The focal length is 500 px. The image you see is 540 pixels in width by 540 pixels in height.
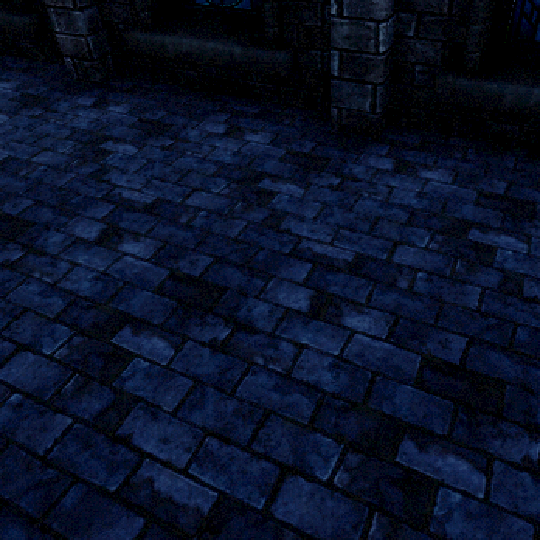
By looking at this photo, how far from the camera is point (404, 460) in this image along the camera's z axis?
208 centimetres

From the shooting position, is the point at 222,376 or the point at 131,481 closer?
the point at 131,481

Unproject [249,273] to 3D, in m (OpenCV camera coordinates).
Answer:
(-0.11, 0.00, 2.93)

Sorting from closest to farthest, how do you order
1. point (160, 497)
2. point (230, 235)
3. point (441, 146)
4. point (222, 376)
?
point (160, 497)
point (222, 376)
point (230, 235)
point (441, 146)

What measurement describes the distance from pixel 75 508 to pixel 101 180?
2359 millimetres

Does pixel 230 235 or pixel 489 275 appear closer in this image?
pixel 489 275

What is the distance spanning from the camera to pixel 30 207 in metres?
3.60

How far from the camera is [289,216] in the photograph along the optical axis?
329 cm

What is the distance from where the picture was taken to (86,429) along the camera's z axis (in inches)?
92.1

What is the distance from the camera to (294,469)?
2.11 meters

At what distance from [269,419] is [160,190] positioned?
1997mm

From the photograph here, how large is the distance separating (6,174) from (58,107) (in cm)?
115

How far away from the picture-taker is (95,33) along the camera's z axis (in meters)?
4.85

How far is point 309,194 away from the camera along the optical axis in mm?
3445

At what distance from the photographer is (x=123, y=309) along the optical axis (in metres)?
2.82

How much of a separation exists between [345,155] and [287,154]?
455 mm

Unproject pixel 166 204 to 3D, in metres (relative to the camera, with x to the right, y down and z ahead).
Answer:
(-0.70, -0.48, 3.50)

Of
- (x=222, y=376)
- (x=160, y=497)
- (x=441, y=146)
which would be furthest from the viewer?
(x=441, y=146)

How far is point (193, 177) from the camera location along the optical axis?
12.2 ft

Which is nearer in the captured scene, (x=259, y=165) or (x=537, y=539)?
(x=537, y=539)

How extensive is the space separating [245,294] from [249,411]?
713mm

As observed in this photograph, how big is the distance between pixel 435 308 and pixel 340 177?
1.35m

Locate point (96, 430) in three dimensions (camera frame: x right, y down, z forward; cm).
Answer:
(-73, 67, 233)
